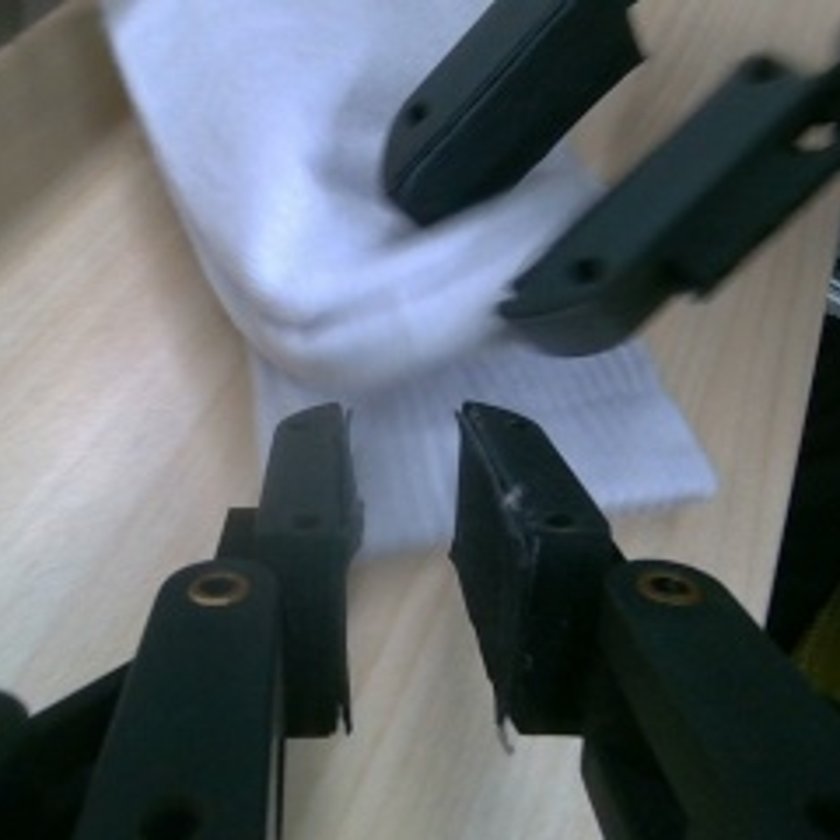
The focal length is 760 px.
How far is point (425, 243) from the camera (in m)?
0.102
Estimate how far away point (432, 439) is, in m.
0.130
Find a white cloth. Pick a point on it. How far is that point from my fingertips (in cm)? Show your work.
Where the fingertips would meet: at (398, 464), depth: about 11.2 cm
White cloth: at (271, 82), depth: about 12.1 cm
Ahead = object depth - fingertip depth = 12.1 - 11.2 = 0.9 cm
Right of the fingertips: about -1.9 cm
Down from the fingertips: about -6.1 cm
Straight-line distance = sqrt(ahead^2 + right^2 + down^2) = sqrt(0.9^2 + (-1.9)^2 + (-6.1)^2) = 6.5 cm
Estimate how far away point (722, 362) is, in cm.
16.7
